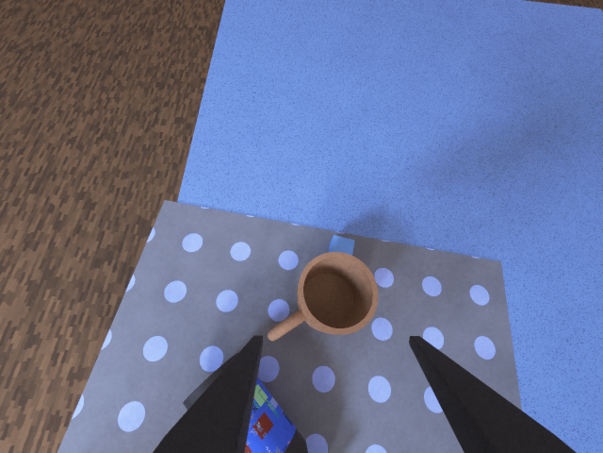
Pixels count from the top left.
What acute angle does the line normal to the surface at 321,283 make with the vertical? 0 deg
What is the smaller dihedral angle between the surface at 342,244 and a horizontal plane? 0 deg
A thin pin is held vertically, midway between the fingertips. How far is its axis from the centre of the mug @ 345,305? 1.8 inches
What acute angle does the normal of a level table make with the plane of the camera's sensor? 67 deg
